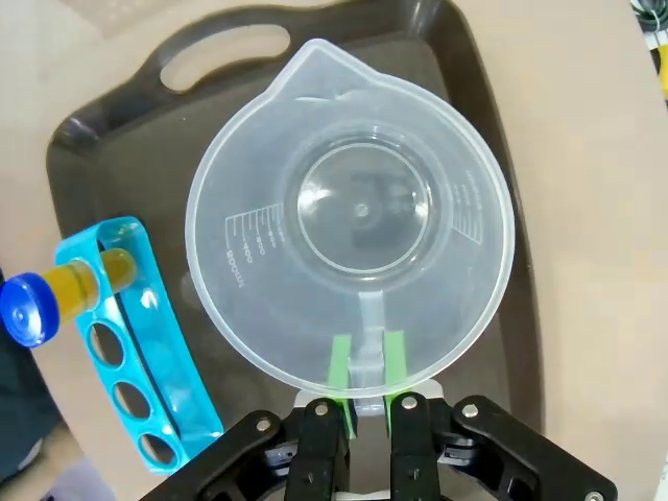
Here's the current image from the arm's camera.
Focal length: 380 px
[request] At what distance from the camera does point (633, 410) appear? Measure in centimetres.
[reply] about 25 centimetres
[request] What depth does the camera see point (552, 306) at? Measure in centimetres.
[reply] about 24 centimetres
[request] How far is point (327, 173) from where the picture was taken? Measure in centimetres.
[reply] about 19 centimetres
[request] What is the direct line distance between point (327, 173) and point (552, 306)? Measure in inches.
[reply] about 7 inches
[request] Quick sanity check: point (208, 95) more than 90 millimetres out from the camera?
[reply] yes
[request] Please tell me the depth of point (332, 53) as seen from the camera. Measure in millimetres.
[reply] about 86 millimetres
